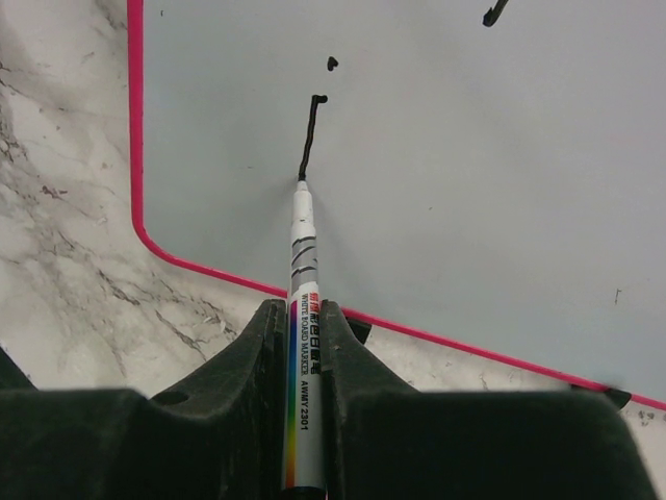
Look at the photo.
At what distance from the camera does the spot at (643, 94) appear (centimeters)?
Close to 16 centimeters.
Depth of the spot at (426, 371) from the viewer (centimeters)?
It's roughly 28 centimeters from the lens.
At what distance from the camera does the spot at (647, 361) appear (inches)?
Its depth is about 10 inches.
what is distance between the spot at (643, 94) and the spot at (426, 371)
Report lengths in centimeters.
I'd say 18 centimeters.
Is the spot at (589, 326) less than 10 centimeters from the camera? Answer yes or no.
No
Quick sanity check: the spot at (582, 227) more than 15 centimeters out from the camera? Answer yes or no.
Yes
